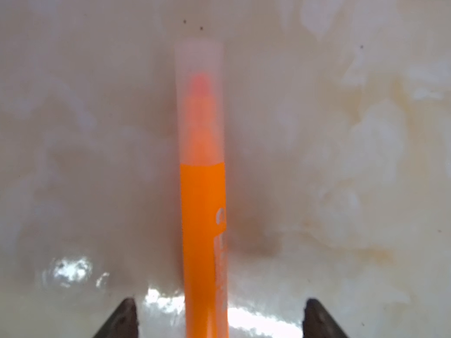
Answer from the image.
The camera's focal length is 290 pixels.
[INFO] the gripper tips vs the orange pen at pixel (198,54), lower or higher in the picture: lower
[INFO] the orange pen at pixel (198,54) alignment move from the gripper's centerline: left: 0.7 cm; up: 7.0 cm
